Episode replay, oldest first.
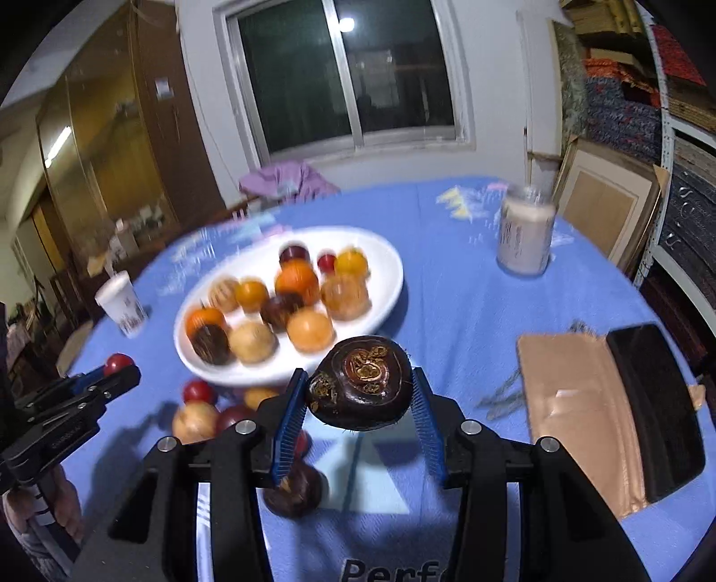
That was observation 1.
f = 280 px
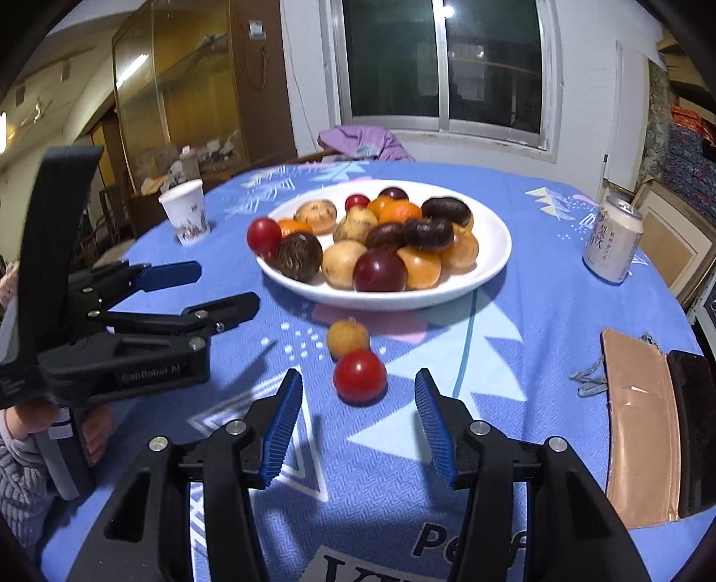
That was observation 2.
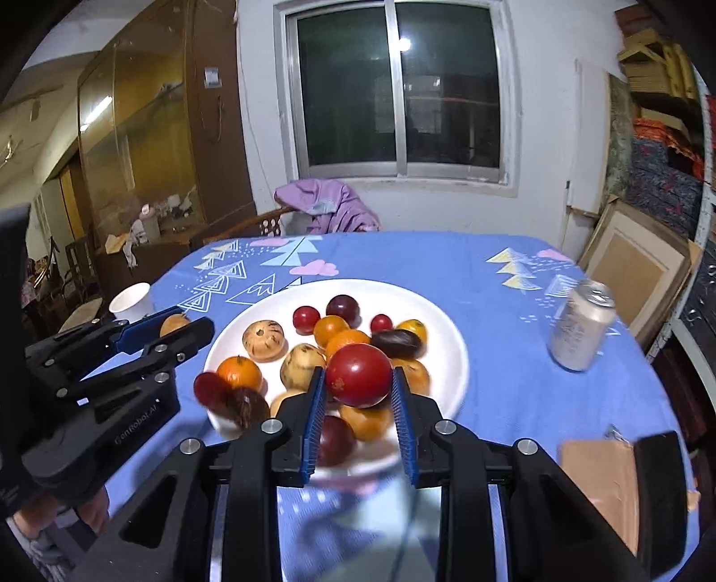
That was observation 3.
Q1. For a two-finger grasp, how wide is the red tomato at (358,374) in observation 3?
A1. Looks like 2.8 centimeters.

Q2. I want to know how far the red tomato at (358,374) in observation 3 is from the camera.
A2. 11.0 centimeters, roughly.

